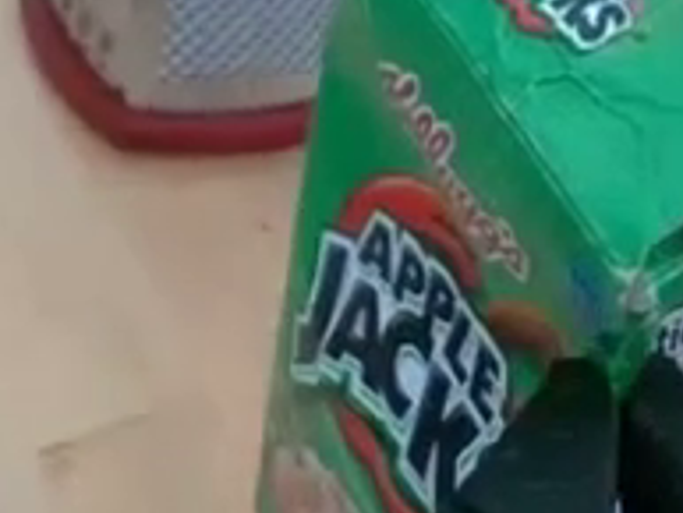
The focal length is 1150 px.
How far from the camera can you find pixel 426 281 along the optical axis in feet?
0.411

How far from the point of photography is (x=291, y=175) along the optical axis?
1.227 feet

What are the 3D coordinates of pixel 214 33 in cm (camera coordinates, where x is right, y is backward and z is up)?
(-3.7, -34.9, 6.7)

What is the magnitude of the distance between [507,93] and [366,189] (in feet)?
0.094

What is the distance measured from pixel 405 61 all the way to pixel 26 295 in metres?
0.227

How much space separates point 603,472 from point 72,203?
0.966ft

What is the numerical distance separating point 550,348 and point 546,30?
3.2cm

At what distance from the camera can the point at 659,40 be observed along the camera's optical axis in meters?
0.109

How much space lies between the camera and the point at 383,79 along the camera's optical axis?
4.89 inches

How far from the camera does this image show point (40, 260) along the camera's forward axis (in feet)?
1.103

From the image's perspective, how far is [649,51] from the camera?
0.108 metres

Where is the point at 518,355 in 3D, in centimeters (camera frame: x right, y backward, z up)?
(1.8, -11.3, -1.0)

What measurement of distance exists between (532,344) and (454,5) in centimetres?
3.5

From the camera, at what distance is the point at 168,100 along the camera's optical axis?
14.20 inches

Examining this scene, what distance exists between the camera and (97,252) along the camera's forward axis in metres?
0.341

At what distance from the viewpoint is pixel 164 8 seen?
1.114 ft

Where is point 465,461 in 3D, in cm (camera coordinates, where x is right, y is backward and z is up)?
(1.4, -12.7, -2.3)

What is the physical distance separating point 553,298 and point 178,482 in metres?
0.197
